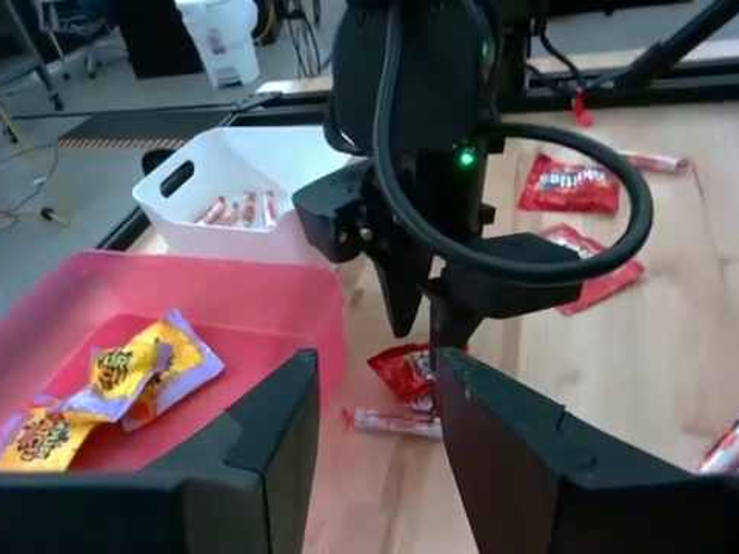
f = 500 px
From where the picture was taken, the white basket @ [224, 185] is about 54.1 cm away.
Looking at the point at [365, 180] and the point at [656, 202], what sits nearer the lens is the point at [365, 180].
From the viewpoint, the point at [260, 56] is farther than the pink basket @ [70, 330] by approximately 343.5 cm.
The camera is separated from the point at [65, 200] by 269.1 cm.
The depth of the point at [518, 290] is 23.1 cm.
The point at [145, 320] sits 42.7 cm from the camera.
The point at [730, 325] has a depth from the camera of 33.5 cm.
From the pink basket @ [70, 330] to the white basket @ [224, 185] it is 21.9 cm.
